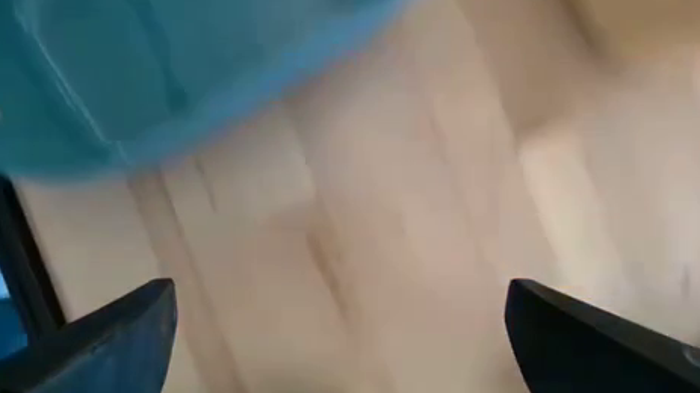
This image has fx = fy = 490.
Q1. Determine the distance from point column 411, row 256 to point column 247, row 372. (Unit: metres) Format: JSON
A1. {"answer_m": 0.139}

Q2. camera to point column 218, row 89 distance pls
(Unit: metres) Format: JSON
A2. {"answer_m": 0.329}

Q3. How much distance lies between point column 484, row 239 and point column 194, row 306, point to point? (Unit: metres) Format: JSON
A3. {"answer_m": 0.205}

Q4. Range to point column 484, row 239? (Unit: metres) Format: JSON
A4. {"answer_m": 0.349}

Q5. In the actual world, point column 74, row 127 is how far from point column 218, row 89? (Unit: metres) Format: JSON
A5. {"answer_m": 0.100}

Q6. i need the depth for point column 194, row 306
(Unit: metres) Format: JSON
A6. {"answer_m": 0.323}

